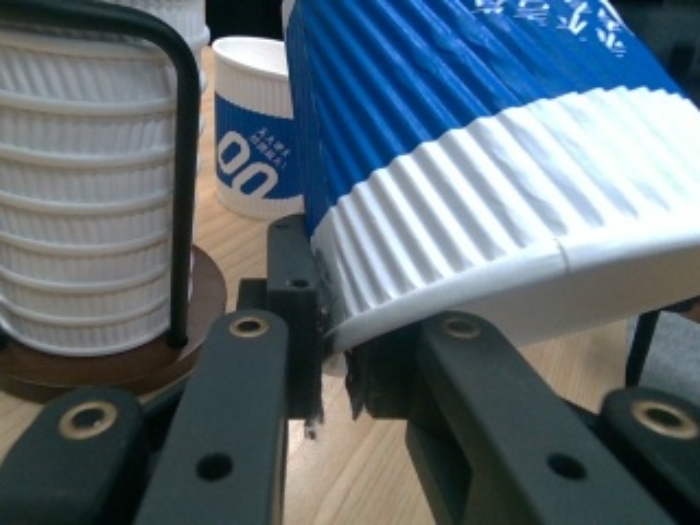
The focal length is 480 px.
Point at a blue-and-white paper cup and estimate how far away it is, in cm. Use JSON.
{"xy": [257, 180], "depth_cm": 27.8}
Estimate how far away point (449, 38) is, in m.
0.09
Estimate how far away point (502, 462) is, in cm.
5.3
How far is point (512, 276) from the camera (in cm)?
7.1
